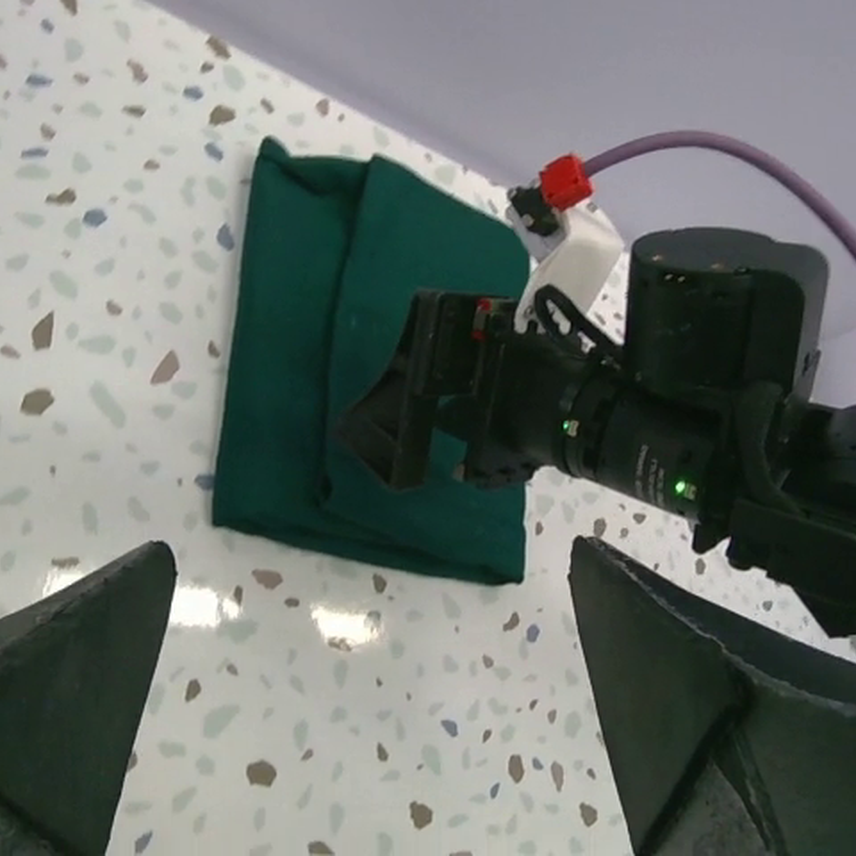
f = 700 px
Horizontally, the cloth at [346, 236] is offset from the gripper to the left.
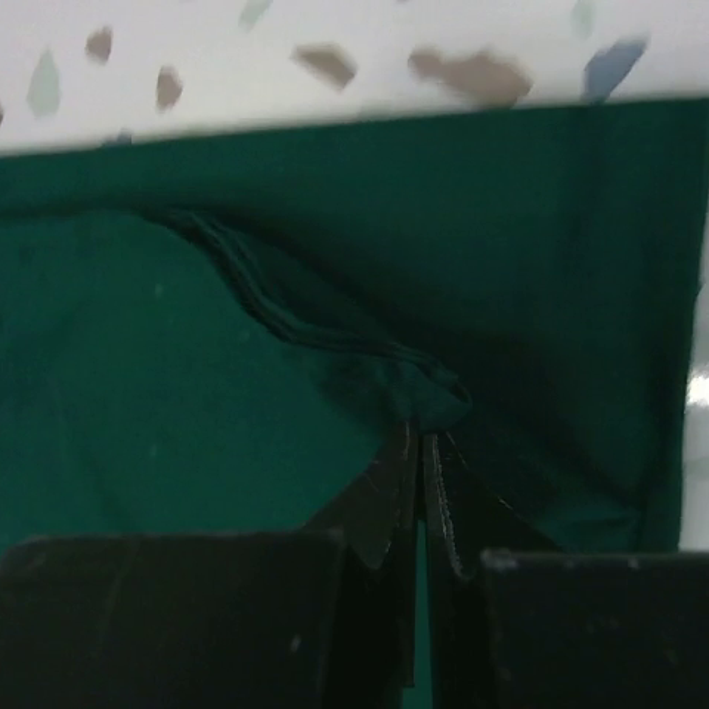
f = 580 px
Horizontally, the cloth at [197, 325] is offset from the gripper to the left.
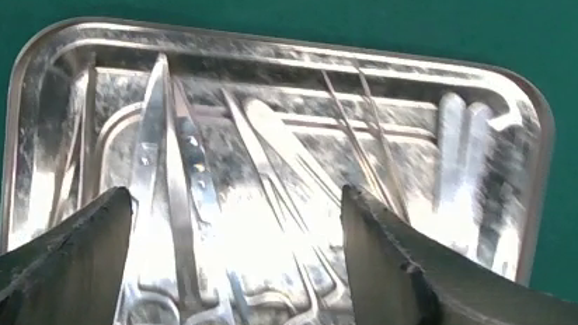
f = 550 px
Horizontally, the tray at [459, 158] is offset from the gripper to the right.
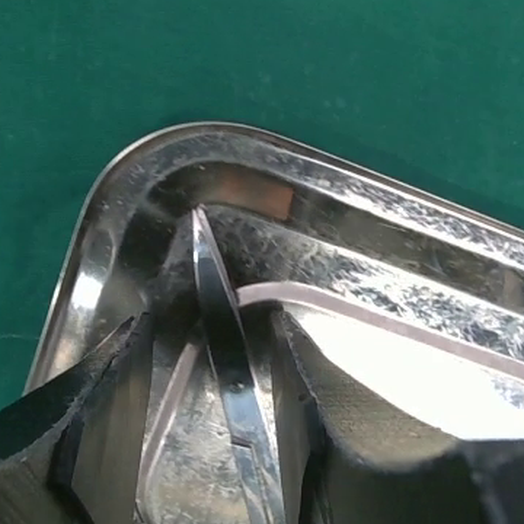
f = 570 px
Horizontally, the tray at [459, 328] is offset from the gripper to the right.
